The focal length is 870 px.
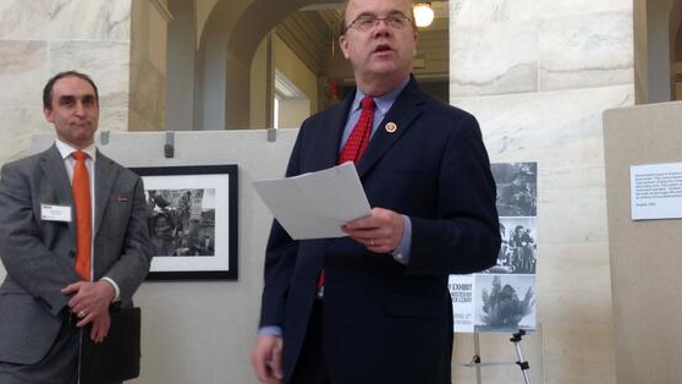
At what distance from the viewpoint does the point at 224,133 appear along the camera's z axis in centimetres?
424

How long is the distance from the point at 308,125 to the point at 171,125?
654 cm

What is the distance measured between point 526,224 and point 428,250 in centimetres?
231

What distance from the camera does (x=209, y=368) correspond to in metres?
4.16

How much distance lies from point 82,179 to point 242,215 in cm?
104

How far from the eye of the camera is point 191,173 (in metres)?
4.20

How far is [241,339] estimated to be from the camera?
13.6ft

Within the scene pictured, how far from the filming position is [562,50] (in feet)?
15.1

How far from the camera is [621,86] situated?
4499mm

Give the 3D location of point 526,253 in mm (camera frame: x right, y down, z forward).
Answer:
(856, 286, 4001)

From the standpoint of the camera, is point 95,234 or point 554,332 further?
point 554,332

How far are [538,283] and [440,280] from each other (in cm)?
259

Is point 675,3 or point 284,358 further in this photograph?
point 675,3

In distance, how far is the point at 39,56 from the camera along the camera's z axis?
17.4 feet

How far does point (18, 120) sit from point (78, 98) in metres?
2.14

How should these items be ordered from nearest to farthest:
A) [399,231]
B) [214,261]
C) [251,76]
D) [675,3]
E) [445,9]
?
[399,231], [214,261], [675,3], [251,76], [445,9]

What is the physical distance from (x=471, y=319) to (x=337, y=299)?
210 cm

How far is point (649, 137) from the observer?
3.78 m

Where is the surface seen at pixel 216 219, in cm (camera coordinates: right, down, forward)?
(-60, 13, 418)

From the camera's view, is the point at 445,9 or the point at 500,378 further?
the point at 445,9

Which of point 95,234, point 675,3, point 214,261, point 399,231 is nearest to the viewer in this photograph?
point 399,231

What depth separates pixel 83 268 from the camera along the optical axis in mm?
3203

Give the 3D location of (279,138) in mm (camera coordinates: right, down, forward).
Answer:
(-300, -258, 4211)
